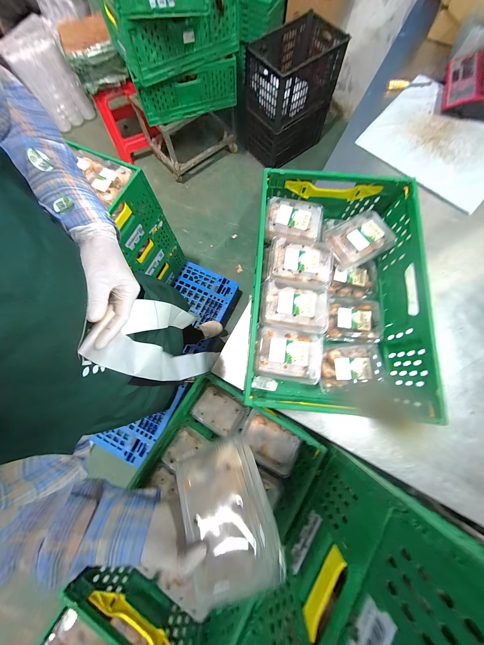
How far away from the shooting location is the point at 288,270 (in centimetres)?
55.1

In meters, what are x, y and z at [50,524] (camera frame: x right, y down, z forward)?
(-0.256, 0.270, 0.275)

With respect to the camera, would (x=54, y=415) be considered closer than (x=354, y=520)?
Yes

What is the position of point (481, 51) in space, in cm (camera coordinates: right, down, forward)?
(102.6, -116.4, 88.4)

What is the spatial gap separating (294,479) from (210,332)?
2.719 feet

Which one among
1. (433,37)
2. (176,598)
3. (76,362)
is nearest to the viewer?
(76,362)

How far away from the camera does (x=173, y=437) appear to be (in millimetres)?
691

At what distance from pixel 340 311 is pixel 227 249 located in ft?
4.08

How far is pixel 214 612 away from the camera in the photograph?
1.910 feet

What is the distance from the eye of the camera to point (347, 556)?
34.9cm

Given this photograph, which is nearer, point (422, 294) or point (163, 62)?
point (422, 294)

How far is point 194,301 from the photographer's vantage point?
138.4 cm

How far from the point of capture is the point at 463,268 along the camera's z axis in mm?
725

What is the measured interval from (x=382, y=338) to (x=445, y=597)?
475 mm

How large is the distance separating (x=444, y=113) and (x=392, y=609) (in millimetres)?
1589

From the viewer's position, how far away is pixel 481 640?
194 mm

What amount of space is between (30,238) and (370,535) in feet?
1.92

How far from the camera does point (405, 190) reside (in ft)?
1.83

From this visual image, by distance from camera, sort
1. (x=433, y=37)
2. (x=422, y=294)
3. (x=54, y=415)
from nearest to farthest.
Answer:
1. (x=54, y=415)
2. (x=422, y=294)
3. (x=433, y=37)

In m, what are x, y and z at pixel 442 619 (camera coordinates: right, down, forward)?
(0.210, 0.312, 0.216)

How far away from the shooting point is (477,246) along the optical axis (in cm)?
74.2

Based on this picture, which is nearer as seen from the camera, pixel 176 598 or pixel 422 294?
pixel 422 294

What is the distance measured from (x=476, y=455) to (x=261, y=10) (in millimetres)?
2739
